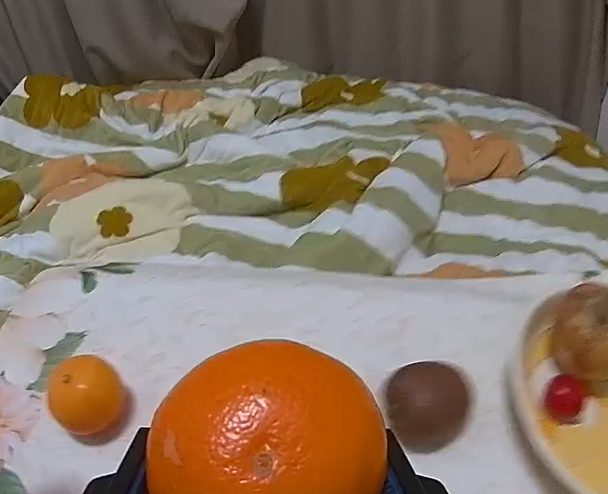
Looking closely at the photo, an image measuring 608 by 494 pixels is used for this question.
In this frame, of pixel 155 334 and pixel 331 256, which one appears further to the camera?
pixel 331 256

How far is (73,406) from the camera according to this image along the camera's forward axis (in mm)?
244

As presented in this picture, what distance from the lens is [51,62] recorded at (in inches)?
49.69

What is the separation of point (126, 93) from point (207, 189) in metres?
0.529

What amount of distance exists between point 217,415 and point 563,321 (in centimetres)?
28.2

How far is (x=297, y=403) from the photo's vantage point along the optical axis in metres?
0.083

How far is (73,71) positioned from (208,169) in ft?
2.853

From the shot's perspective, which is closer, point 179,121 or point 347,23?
point 179,121

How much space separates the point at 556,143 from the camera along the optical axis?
0.926m

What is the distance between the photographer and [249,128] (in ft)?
3.330

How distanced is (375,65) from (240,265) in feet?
3.233

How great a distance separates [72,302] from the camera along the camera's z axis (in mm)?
370

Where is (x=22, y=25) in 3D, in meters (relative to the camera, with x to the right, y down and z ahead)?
(-0.935, -0.845, 1.147)

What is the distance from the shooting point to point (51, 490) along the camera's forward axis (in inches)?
9.14

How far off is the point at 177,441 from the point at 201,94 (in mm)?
1128

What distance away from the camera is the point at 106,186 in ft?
2.559

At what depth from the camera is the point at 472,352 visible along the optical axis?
1.027ft

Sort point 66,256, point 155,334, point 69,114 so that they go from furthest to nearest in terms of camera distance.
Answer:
point 69,114 → point 66,256 → point 155,334

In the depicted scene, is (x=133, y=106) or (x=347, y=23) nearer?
(x=133, y=106)

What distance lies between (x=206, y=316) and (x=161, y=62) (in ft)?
3.879

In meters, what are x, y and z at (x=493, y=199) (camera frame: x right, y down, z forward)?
(0.368, -0.104, 0.789)

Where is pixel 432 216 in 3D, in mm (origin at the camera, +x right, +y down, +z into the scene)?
(218, -57, 721)

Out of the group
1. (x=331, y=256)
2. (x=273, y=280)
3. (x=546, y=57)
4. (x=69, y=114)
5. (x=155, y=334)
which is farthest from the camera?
(x=546, y=57)
